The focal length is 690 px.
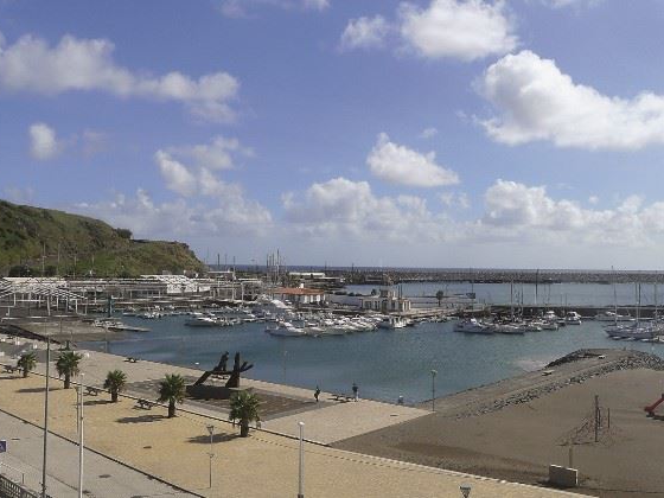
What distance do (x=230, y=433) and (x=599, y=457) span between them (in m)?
16.1

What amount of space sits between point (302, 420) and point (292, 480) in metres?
10.5

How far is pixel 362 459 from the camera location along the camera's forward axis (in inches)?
1083

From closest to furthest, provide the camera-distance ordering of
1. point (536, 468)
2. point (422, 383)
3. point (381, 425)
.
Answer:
point (536, 468)
point (381, 425)
point (422, 383)

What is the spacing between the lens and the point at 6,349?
6304 cm

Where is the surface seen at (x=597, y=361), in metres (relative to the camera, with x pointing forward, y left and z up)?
(63.41, -24.45, -10.35)

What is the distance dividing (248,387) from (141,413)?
9.76 m

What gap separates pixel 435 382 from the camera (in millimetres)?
57425

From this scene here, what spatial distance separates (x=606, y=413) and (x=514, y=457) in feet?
40.5

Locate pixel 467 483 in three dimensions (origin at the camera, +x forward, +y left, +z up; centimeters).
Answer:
(2429, -479, -827)

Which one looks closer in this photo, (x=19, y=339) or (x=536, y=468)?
(x=536, y=468)

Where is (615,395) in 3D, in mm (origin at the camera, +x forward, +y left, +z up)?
(44560, -18416, -9505)

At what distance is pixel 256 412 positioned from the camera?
30.6m

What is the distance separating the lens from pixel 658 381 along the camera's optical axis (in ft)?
166

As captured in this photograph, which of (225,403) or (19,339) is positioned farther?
(19,339)

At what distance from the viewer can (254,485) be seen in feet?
77.9

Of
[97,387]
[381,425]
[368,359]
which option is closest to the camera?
[381,425]

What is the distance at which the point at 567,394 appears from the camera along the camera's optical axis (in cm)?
4496

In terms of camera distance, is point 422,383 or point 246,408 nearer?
point 246,408

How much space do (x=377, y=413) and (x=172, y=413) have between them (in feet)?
35.0

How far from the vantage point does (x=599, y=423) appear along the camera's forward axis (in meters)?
35.1

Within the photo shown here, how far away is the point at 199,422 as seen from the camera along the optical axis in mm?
33305

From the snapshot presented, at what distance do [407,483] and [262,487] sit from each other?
5122 mm
